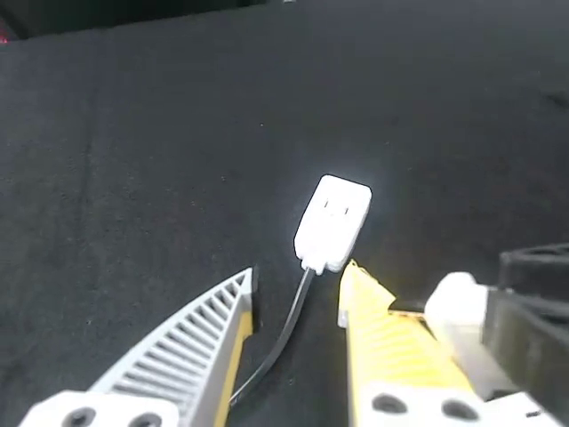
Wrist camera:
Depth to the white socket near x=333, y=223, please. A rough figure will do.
About 24 centimetres.
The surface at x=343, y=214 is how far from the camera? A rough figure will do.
About 24 centimetres.
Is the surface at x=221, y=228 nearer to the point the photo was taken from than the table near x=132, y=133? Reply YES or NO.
YES.
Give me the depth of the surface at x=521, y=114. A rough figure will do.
About 34 centimetres.
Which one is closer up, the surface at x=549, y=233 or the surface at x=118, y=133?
The surface at x=549, y=233.
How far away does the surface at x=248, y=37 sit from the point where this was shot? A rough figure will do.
About 44 centimetres.
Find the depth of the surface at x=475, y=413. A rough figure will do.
About 7 centimetres.
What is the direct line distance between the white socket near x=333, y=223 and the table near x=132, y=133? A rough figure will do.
About 20 centimetres.
